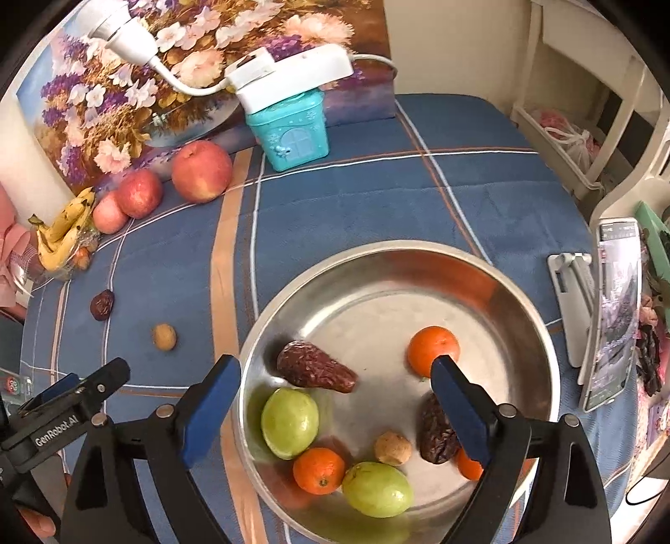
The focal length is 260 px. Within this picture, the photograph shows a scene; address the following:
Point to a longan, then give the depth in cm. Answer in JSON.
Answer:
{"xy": [392, 448], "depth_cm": 13.9}

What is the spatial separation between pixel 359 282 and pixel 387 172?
0.14 m

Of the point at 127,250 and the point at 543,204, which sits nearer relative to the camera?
the point at 543,204

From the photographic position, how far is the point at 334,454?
0.483 feet

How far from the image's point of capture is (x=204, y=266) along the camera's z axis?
0.771 feet

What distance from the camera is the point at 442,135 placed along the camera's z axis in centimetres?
27.0

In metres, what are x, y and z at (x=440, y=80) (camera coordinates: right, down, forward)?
(0.178, -0.344, 0.296)

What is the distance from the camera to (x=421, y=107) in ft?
0.99

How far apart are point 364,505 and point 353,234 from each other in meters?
0.21

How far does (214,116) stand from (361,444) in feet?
1.32

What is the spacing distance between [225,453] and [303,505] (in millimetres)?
81

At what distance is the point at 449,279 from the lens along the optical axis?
18.2 cm

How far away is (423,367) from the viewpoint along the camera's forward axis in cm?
15.6

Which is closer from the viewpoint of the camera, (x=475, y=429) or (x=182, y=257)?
(x=475, y=429)

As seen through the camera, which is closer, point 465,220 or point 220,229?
point 465,220

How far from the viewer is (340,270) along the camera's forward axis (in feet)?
0.61

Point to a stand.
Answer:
(573, 314)

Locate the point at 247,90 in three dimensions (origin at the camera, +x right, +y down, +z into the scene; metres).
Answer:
(-0.081, -0.187, 0.180)

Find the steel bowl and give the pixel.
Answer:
(523, 293)

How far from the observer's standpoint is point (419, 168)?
0.25 meters
